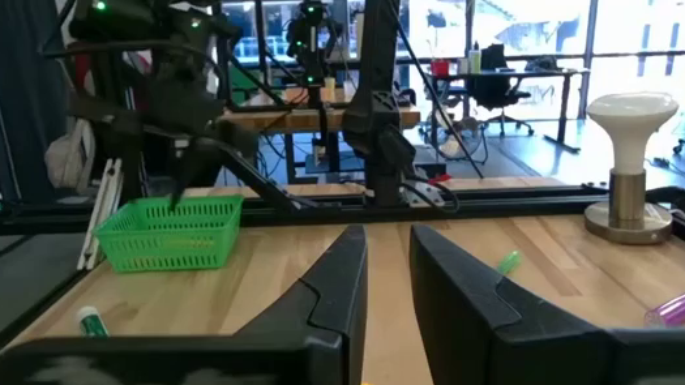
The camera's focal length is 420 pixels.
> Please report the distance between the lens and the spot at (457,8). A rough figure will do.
Roughly 147 inches.
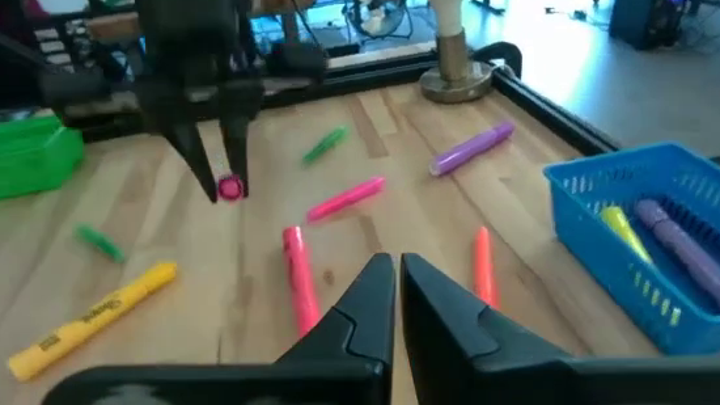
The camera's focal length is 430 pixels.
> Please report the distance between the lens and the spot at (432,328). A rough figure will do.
Roughly 3 inches.
